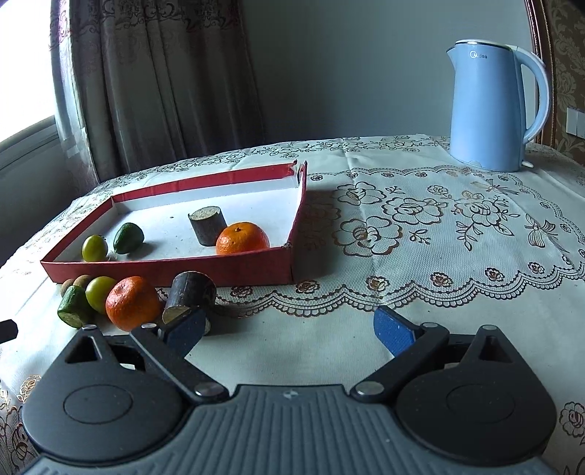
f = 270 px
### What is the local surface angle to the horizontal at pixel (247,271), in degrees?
85

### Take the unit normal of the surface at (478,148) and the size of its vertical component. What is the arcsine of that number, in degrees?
9

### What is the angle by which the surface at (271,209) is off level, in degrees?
2

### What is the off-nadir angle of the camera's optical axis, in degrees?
58

